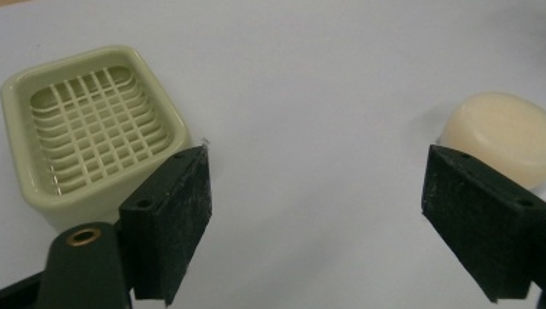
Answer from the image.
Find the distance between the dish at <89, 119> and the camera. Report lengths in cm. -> 21.1 centimeters
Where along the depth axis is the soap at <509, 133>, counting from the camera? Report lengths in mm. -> 177 millimeters
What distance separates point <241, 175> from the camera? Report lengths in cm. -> 20.1 centimeters
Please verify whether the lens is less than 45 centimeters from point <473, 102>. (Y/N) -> Y
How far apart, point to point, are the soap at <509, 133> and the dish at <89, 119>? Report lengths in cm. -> 26.4 centimeters
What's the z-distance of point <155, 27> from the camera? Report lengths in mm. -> 302 millimeters
